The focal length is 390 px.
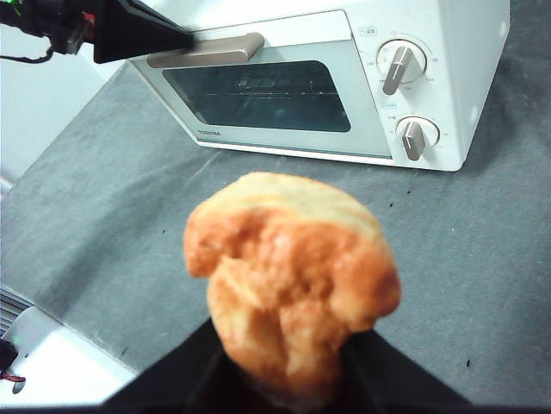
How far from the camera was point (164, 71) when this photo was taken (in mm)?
462

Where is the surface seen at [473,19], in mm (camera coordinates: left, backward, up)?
(-148, -302, 144)

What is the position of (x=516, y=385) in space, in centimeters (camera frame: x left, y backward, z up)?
(-16.4, -27.3, -12.6)

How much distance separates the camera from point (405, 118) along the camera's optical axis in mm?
330

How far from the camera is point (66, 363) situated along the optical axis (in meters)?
0.46

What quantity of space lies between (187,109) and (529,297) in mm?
429

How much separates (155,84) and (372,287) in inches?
18.78

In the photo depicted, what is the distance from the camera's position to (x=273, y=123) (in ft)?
1.48

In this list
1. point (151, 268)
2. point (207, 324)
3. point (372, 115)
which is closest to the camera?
point (207, 324)

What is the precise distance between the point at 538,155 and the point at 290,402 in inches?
15.01

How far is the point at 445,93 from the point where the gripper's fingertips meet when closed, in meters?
0.24

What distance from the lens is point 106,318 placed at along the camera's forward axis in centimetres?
47.6

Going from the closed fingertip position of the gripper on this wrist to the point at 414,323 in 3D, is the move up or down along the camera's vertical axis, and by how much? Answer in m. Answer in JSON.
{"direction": "down", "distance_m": 0.068}

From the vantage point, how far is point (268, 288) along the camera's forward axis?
0.254 feet

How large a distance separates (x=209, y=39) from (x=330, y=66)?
0.386 ft

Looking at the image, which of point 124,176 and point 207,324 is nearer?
point 207,324

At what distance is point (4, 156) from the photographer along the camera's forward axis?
52.42 inches

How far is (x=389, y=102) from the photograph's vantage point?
0.32m

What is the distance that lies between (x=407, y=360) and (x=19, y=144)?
1.60 m

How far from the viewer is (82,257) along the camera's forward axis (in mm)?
567

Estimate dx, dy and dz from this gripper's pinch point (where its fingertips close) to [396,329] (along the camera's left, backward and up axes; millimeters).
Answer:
(-95, -205, -75)

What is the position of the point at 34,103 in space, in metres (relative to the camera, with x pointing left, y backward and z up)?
(0.863, -1.359, 0.355)

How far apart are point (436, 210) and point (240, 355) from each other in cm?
33.7

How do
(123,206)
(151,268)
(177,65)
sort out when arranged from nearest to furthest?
1. (177,65)
2. (151,268)
3. (123,206)

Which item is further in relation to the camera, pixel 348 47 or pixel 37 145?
pixel 37 145

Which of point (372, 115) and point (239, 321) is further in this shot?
point (372, 115)

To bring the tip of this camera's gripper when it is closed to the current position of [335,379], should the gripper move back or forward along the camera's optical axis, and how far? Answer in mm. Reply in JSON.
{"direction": "back", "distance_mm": 42}
